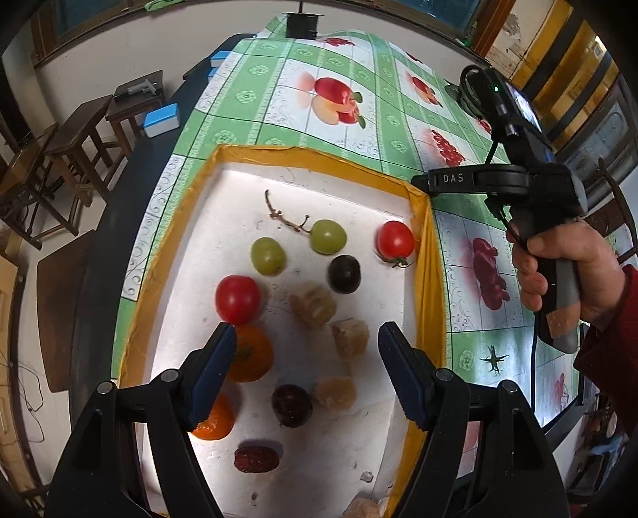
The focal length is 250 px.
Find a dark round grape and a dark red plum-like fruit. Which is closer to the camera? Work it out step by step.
Dark round grape: pixel (344, 274), depth ≈ 17.1 cm
Dark red plum-like fruit: pixel (292, 405), depth ≈ 13.0 cm
Comparison: 13.0 < 17.1
Closer to the camera: dark red plum-like fruit
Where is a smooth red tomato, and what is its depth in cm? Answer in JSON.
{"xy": [238, 299], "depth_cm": 14.3}
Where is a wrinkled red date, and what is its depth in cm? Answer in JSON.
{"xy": [256, 459], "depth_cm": 11.5}
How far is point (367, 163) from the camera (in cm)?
25.5
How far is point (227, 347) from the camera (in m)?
0.102
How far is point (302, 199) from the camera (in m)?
0.209
